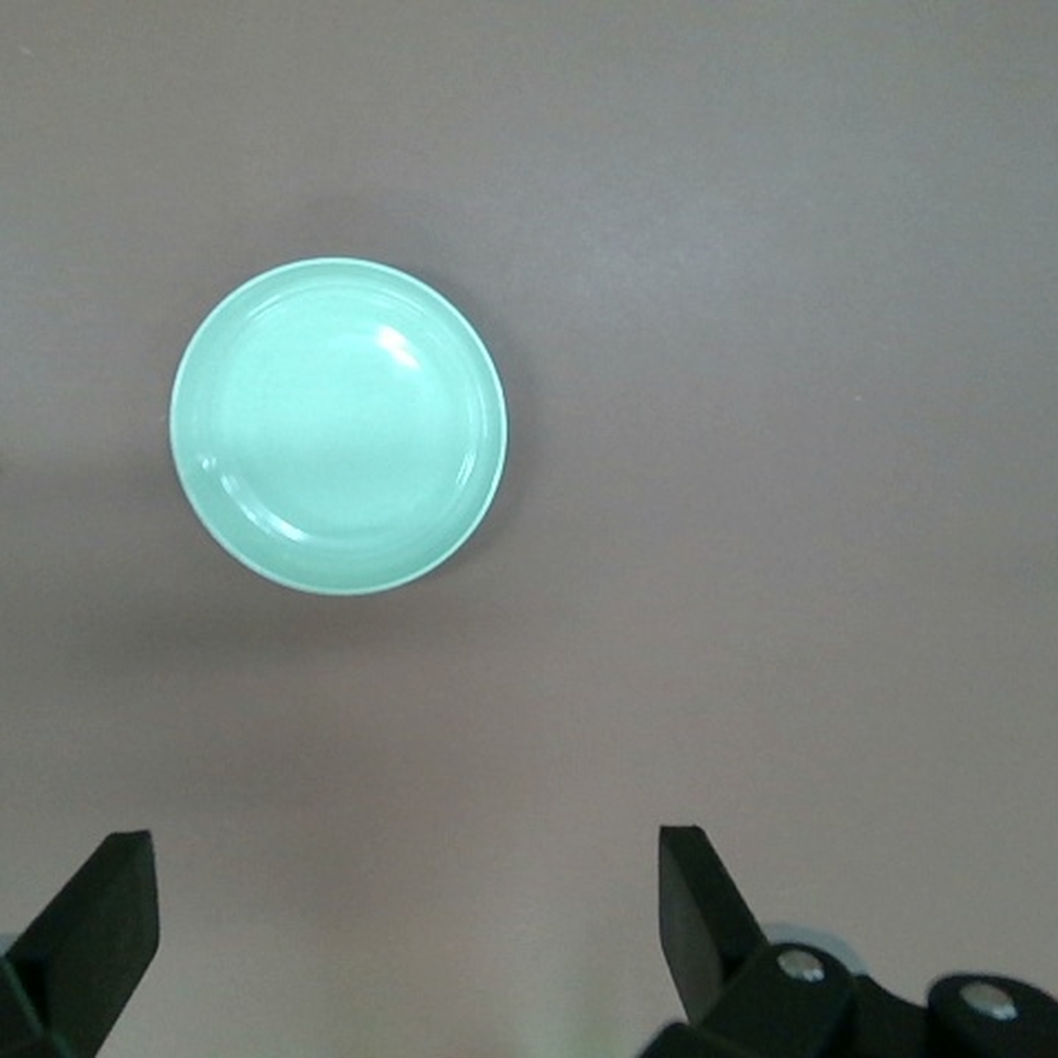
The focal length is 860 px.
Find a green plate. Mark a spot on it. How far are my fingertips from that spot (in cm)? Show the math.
Where the fingertips would meet: at (407, 843), depth ≈ 16.4 cm
Green plate: at (338, 417), depth ≈ 52.2 cm
Ahead = object depth − fingertip depth = 52.2 − 16.4 = 35.8 cm
Right of the fingertips ≈ -6.6 cm
Down from the fingertips ≈ -13.0 cm
Total distance = √(ahead² + right² + down²) = √(35.8² + (-6.6)² + (-13.0)²) = 38.7 cm
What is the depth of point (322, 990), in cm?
61.5
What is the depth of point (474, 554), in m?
0.543
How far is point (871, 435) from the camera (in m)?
0.521
